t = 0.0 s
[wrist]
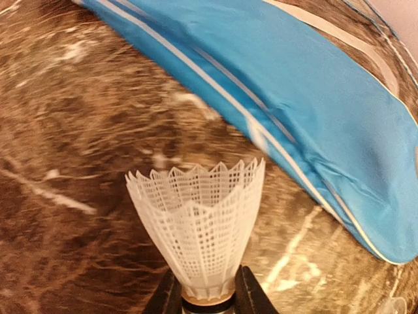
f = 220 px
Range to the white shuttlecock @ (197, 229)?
2.7in.

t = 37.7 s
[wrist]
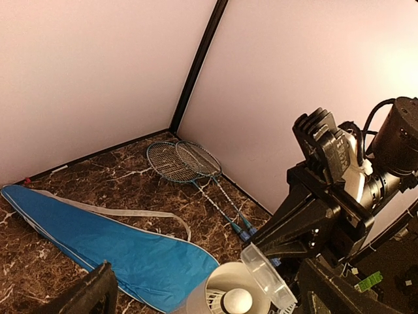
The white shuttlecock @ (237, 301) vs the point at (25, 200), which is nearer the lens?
The white shuttlecock @ (237, 301).

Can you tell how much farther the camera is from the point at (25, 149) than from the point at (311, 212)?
13.7in.

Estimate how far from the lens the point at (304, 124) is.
5.6in.

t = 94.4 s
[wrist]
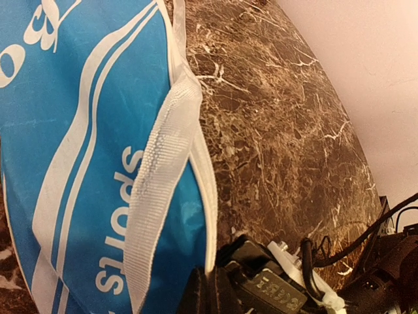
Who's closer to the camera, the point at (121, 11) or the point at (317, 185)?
The point at (121, 11).

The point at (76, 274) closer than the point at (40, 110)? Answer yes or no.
Yes.

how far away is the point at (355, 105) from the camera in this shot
19.8in.

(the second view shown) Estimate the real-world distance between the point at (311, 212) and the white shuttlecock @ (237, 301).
4.1in.

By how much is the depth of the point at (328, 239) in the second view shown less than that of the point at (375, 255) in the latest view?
5.2in.

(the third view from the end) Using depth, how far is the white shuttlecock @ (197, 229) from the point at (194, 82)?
5.1in.

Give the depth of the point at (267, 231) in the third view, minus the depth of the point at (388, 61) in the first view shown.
-3.6in.

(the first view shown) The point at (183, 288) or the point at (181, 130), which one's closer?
The point at (183, 288).

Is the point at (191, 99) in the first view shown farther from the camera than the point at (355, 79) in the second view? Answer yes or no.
No.

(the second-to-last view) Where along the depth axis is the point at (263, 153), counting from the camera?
33.9in.

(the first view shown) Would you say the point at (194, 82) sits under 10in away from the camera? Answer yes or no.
Yes.

